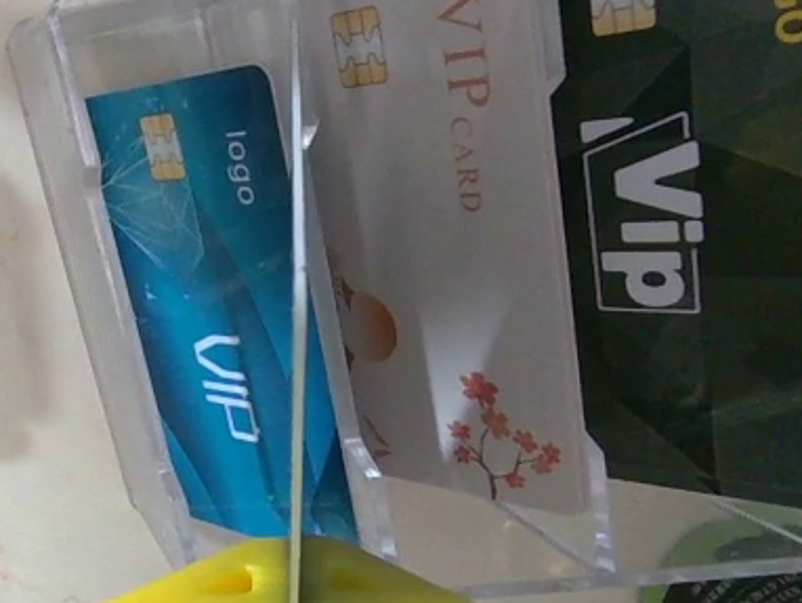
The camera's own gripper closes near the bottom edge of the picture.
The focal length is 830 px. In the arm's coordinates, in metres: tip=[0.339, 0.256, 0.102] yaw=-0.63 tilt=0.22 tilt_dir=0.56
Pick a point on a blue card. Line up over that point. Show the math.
Blue card: pixel (213, 349)
Going straight down, the gripper lands at: (269, 420)
Offset right in the picture ≈ -0.008 m
Offset up in the picture ≈ 0.010 m
Picture right, in the arm's axes = (cos(yaw), sin(yaw)) = (cos(-0.63), sin(-0.63)) = (0.808, -0.589)
Picture up, in the arm's axes = (-sin(yaw), cos(yaw)) = (0.589, 0.808)
Move = offset right * picture right + offset up * picture up = -0.008 * (0.808, -0.589) + 0.010 * (0.589, 0.808) = (-0.001, 0.013) m
Target = tip + move = (0.339, 0.256) + (-0.001, 0.013) = (0.338, 0.269) m
Length of the move = sqrt((-0.001)^2 + 0.013^2) = 0.013 m
Lined up already (within 0.02 m)? 0.013 < 0.02, so yes
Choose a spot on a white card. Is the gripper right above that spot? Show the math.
White card: pixel (444, 202)
Going straight down, the gripper lands at: (269, 420)
Offset right in the picture ≈ 0.026 m
Offset up in the picture ≈ 0.037 m
Picture right, in the arm's axes = (cos(yaw), sin(yaw)) = (cos(-0.63), sin(-0.63)) = (0.808, -0.589)
Picture up, in the arm's axes = (-sin(yaw), cos(yaw)) = (0.589, 0.808)
Move = offset right * picture right + offset up * picture up = 0.026 * (0.808, -0.589) + 0.037 * (0.589, 0.808) = (0.043, 0.015) m
Target = tip + move = (0.339, 0.256) + (0.043, 0.015) = (0.382, 0.271) m
Length of the move = sqrt(0.043^2 + 0.015^2) = 0.046 m
Lined up (within 0.02 m)? 0.046 >= 0.02, so no
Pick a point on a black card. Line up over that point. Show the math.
Black card: pixel (716, 202)
Going straight down, the gripper lands at: (269, 420)
Offset right in the picture ≈ 0.061 m
Offset up in the picture ≈ 0.039 m
Picture right, in the arm's axes = (cos(yaw), sin(yaw)) = (cos(-0.63), sin(-0.63)) = (0.808, -0.589)
Picture up, in the arm's axes = (-sin(yaw), cos(yaw)) = (0.589, 0.808)
Move = offset right * picture right + offset up * picture up = 0.061 * (0.808, -0.589) + 0.039 * (0.589, 0.808) = (0.072, -0.004) m
Target = tip + move = (0.339, 0.256) + (0.072, -0.004) = (0.411, 0.252) m
Length of the move = sqrt(0.072^2 + (-0.004)^2) = 0.072 m
Lined up already (within 0.02 m)? 0.072 >= 0.02, so no
